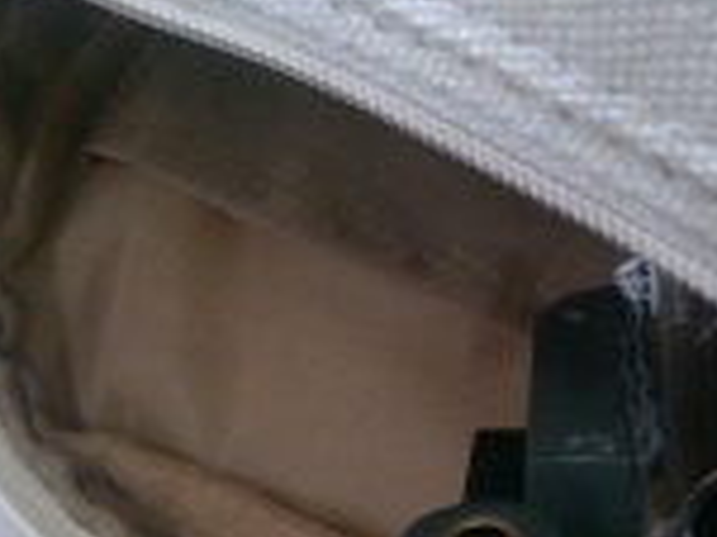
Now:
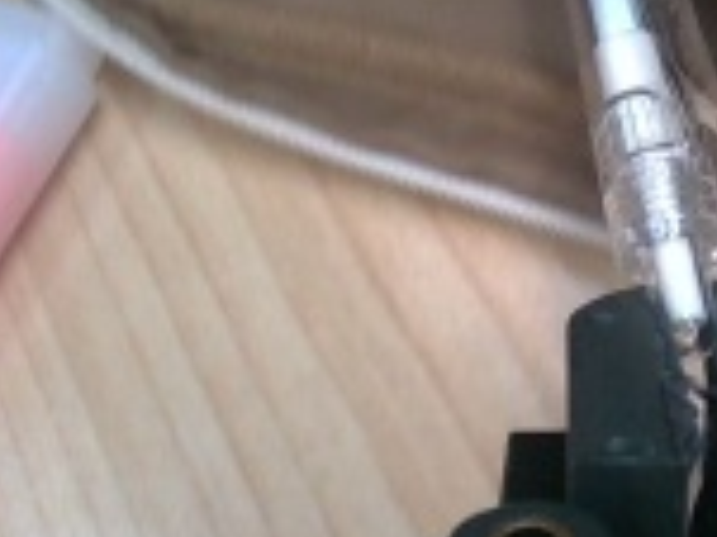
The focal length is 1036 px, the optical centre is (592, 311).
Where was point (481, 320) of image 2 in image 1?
out of view
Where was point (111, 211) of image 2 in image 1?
out of view
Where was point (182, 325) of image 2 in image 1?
out of view
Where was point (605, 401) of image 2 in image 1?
on the gripper
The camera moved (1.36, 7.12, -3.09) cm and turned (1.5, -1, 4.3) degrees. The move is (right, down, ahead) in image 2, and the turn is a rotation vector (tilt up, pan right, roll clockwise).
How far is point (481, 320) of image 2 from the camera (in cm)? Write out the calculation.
In image 1: out of view, so can't triangulate
Estimated depth ≈ 13.6 cm
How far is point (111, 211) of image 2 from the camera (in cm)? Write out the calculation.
In image 1: out of view, so can't triangulate
Estimated depth ≈ 14.9 cm
